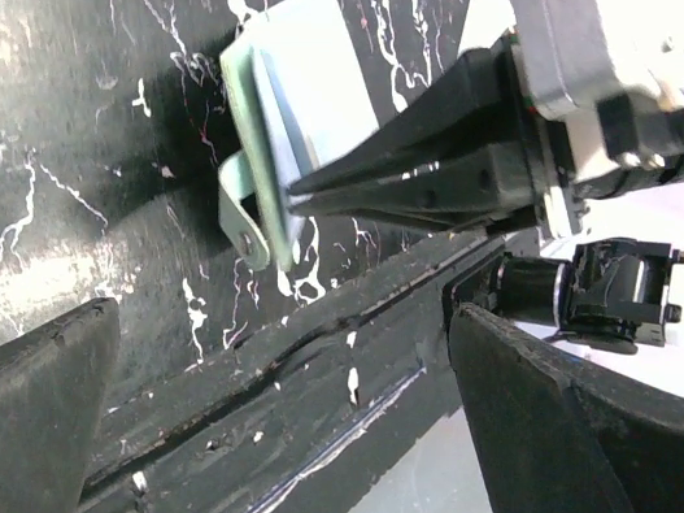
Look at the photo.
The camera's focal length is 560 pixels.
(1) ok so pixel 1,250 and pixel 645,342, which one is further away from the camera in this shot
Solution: It's pixel 645,342.
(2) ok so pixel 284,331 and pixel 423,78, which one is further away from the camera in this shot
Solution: It's pixel 423,78.
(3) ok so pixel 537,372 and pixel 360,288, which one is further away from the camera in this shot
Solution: It's pixel 360,288.
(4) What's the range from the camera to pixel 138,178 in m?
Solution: Around 0.245 m.
